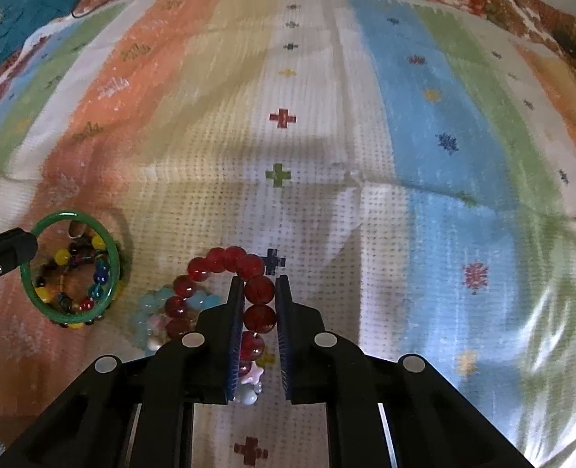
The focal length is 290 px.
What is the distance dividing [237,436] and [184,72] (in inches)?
12.00

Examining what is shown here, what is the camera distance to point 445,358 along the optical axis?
14.4 cm

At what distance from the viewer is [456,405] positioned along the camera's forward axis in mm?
50

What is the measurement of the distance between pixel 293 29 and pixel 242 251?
0.916 ft

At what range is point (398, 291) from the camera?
0.516ft

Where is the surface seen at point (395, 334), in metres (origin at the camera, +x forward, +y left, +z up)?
(0.148, -0.062, -0.058)

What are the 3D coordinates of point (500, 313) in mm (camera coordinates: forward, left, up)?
(152, -149, -57)

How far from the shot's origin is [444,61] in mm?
259

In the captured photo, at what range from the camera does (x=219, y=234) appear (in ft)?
0.567

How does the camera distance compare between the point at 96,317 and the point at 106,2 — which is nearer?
the point at 96,317

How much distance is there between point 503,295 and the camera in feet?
0.514

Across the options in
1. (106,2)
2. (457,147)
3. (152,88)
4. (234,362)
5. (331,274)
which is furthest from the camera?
(106,2)

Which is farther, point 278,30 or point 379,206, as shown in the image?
point 278,30

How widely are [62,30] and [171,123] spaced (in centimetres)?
51.4

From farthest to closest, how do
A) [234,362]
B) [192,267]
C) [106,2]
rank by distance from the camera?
1. [106,2]
2. [192,267]
3. [234,362]

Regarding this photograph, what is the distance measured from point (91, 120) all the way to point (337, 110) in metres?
0.234

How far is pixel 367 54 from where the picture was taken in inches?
9.77

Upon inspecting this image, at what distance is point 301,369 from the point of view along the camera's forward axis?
7.0 cm

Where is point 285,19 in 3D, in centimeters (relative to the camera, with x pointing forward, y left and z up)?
(27.8, -0.3, 26.4)

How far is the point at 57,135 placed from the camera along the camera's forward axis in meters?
0.210

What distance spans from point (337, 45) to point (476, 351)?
12.02 inches

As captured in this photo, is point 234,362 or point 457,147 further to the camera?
point 457,147

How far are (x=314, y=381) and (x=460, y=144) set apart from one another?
23.0cm
